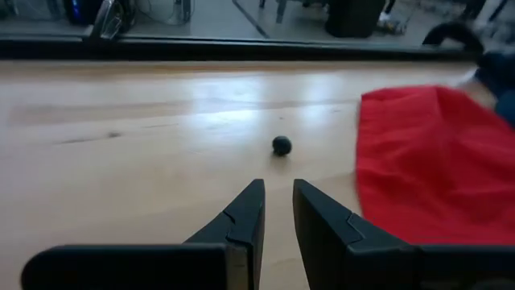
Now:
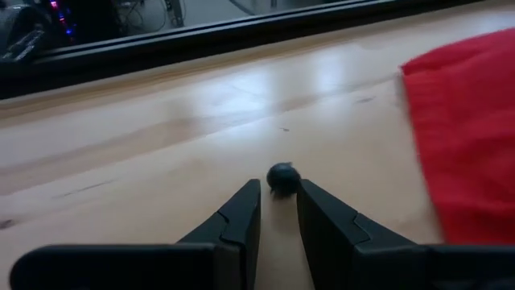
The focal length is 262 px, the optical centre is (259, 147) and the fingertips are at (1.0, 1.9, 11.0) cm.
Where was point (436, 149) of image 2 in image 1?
[367, 144]
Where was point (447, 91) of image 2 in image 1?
[383, 115]
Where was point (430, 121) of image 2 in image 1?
[368, 129]
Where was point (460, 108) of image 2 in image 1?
[386, 125]
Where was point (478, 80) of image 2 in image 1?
[399, 111]
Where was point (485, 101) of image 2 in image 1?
[399, 123]
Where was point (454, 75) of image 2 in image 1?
[389, 106]
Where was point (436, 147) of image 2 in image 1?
[367, 144]
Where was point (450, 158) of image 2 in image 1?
[372, 150]
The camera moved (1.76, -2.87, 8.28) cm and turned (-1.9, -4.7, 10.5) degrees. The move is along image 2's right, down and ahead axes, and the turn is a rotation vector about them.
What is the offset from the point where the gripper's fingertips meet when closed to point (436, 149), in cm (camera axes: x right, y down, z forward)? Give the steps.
Match in image 1: (367, 144)
Lens distortion: small
Without the rotation = (367, 144) rotated by (1.9, 4.7, -10.5) degrees = (390, 113)
Disparity in x = 390 − 436 = -46 px
Pixels from centre = 390 − 259 = 131 px
Depth = (focal length × move right − pixels from centre × move ahead) ÷ disparity = (262 × 1.76 − 131 × 8.28) ÷ (-46) = (461.12 − 1084.68) ÷ (-46) = -623.56 ÷ (-46) = 13.6 cm
Right of the camera ≈ 9.4 cm
Down from the camera ≈ 0.1 cm
Offset = (right, down, depth) − fingertips = (9.4, 0.1, 13.6) − (1.0, 1.9, 11.0) = (8.4, -1.8, 2.6) cm
Is that point where the fingertips would close? no
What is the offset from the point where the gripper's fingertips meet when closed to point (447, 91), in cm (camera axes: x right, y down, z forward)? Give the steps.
Match in image 1: (383, 115)
Lens distortion: small
Without the rotation = (383, 115) rotated by (1.9, 4.7, -10.5) degrees = (402, 79)
Disparity in x = 402 − 447 = -45 px
Pixels from centre = 402 − 259 = 143 px
Depth = (focal length × move right − pixels from centre × move ahead) ÷ disparity = (262 × 1.76 − 143 × 8.28) ÷ (-45) = (461.12 − 1184.04) ÷ (-45) = -722.92 ÷ (-45) = 16.1 cm
Right of the camera ≈ 11.8 cm
Down from the camera ≈ -3.5 cm
Offset = (right, down, depth) − fingertips = (11.8, -3.5, 16.1) − (1.0, 1.9, 11.0) = (10.8, -5.4, 5.1) cm
Is that point where the fingertips would close? no
